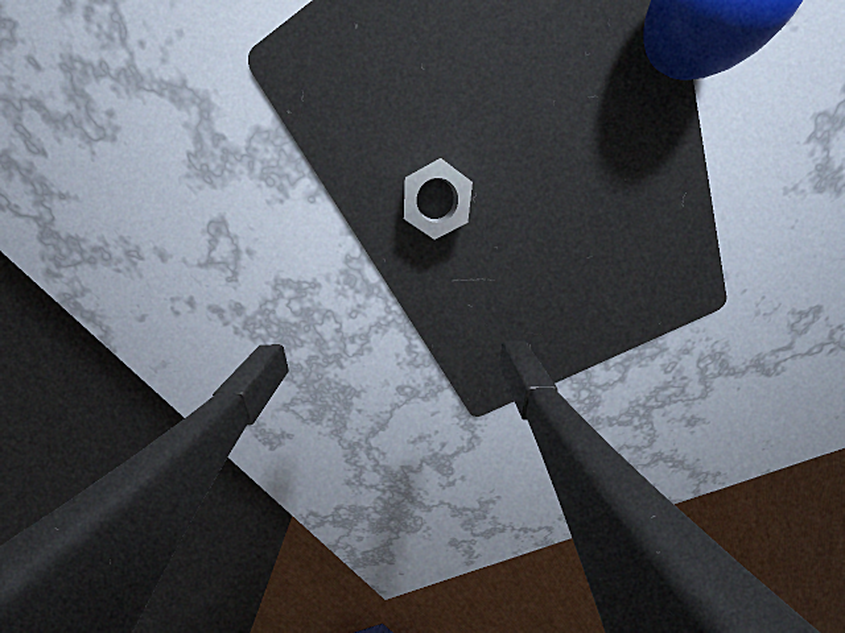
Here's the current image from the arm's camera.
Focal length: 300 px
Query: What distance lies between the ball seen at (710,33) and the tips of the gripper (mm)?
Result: 191 millimetres
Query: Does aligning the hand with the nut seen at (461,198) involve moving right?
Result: yep
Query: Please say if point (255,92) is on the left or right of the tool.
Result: left
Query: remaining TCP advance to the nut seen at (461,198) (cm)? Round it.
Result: 9 centimetres
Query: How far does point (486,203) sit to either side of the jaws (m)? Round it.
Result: right by 0.05 metres
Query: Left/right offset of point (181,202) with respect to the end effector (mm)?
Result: left by 141 millimetres
